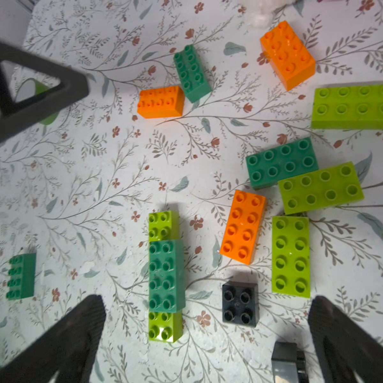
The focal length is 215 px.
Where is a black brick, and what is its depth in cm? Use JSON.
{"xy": [240, 307], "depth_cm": 20.1}
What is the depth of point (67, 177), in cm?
36.8
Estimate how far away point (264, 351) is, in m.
0.20
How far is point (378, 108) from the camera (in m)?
0.18
